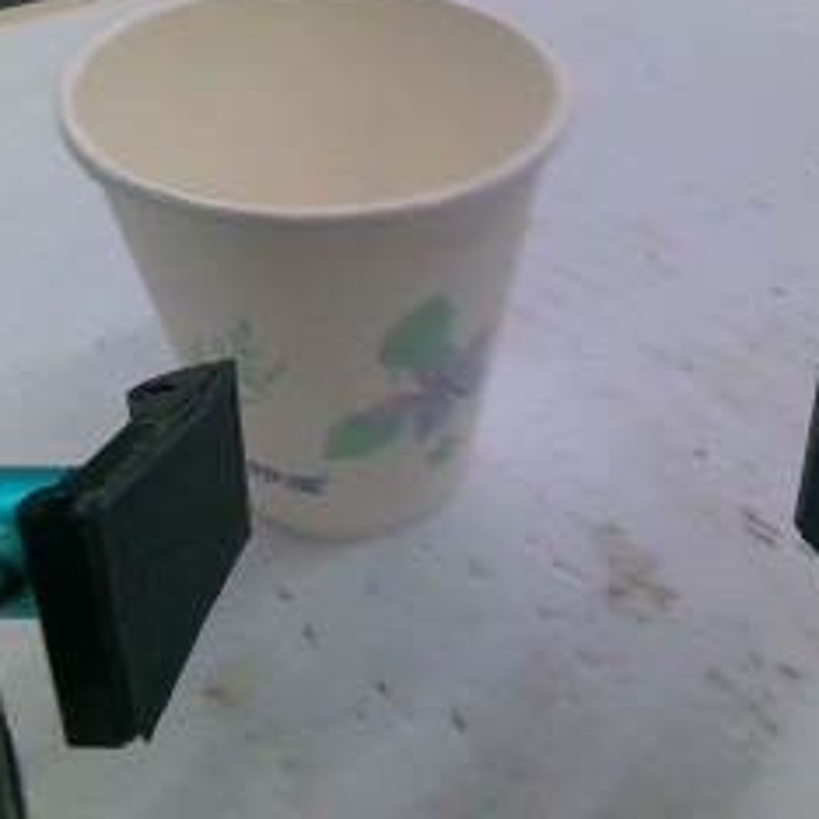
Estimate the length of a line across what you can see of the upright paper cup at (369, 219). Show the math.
Physical size ~ 6.1 cm
Opposite edges: (167, 325), (562, 120)
Size in pixels = sqrt((562 - 167)**2 + (325 - 120)**2) = 445 px
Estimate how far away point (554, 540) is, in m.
0.151
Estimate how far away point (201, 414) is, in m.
0.086
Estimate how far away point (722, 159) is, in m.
0.262
